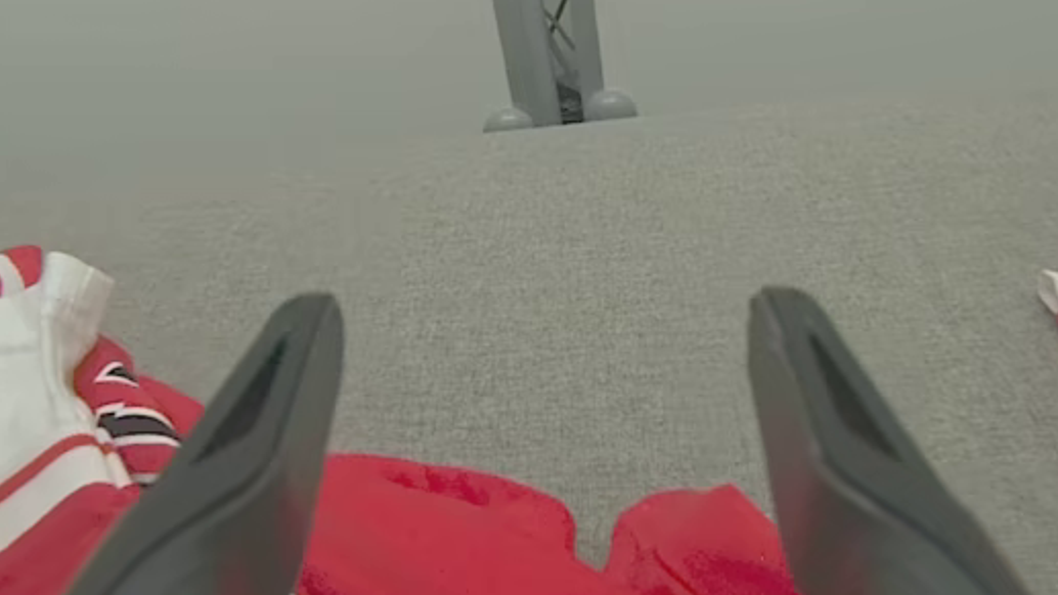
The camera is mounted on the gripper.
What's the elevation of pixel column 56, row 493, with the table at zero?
50 millimeters

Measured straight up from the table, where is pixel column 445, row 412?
0 millimeters

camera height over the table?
188 millimeters

